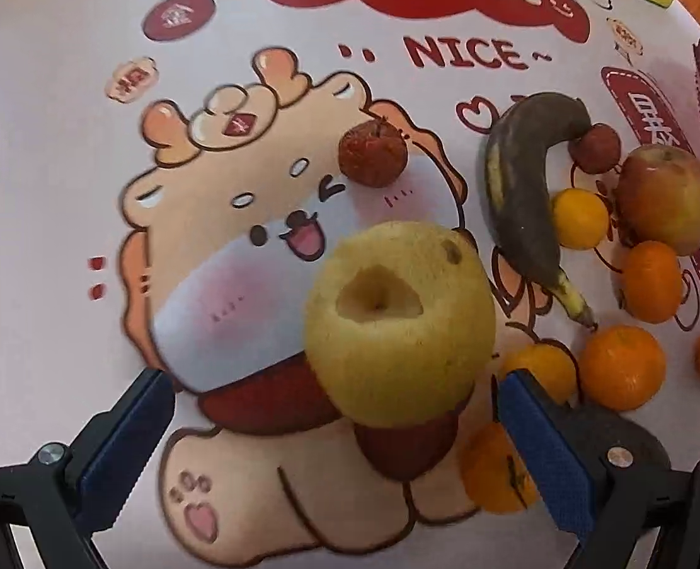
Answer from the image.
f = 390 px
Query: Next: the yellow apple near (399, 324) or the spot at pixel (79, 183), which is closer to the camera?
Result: Comparing how far the yellow apple near (399, 324) and the spot at pixel (79, 183) are from the camera, the nearer is the yellow apple near (399, 324).
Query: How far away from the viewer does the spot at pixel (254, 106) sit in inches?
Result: The camera sees the spot at pixel (254, 106) at a depth of 7.5 inches.
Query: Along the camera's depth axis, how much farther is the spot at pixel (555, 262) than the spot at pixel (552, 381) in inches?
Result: The depth of the spot at pixel (555, 262) minus the depth of the spot at pixel (552, 381) comes out to 0.9 inches.
